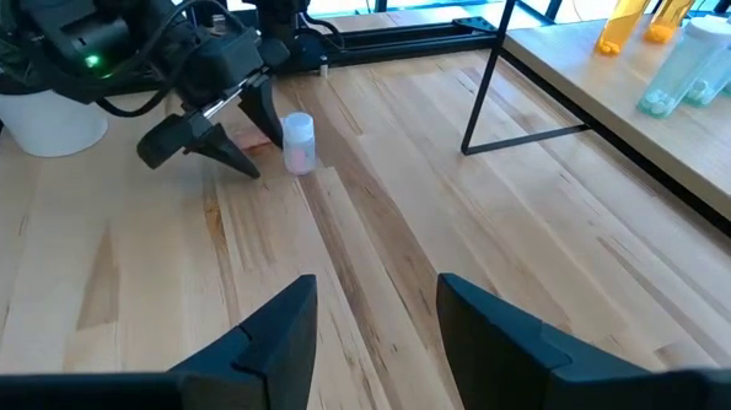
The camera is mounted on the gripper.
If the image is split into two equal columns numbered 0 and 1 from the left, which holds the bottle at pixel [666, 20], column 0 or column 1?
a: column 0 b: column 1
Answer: b
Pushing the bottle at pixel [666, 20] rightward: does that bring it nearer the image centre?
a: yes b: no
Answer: b
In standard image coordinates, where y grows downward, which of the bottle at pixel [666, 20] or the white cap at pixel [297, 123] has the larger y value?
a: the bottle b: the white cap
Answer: b
